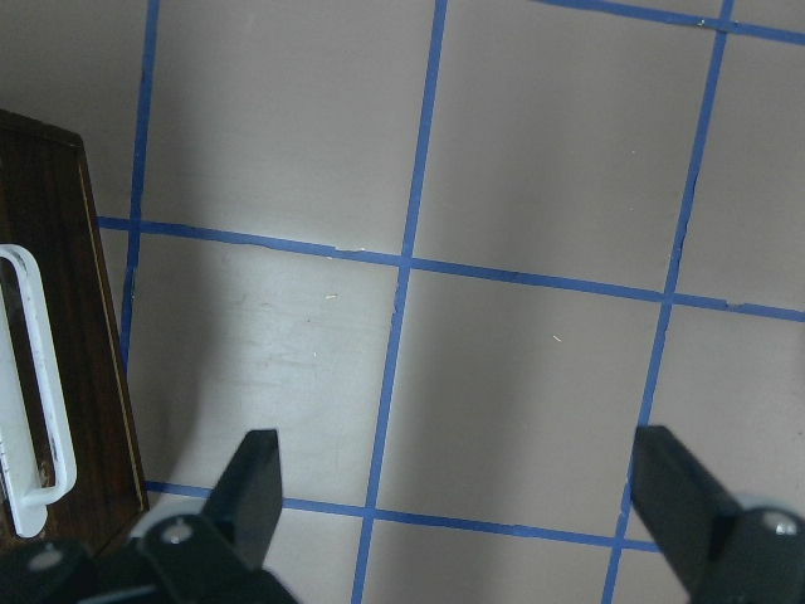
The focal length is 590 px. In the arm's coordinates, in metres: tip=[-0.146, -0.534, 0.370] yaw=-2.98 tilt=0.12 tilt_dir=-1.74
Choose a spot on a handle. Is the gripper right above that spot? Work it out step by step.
Handle: pixel (29, 497)
Going straight down, the gripper lands at: (419, 305)
Offset right in the image: about -0.247 m
Offset up in the image: about -0.099 m
Image right, in the arm's axes = (cos(yaw), sin(yaw)) = (cos(-2.98), sin(-2.98)) = (-0.987, -0.161)
Image up, in the arm's axes = (-sin(yaw), cos(yaw)) = (0.161, -0.987)
Move = offset right * image right + offset up * image up = -0.247 * (-0.987, -0.161) + (-0.099) * (0.161, -0.987) = (0.228, 0.137) m
Target = tip + move = (-0.146, -0.534) + (0.228, 0.137) = (0.082, -0.397) m
Length of the move = sqrt(0.228^2 + 0.137^2) = 0.266 m
Lined up (within 0.02 m)? 0.266 >= 0.02, so no
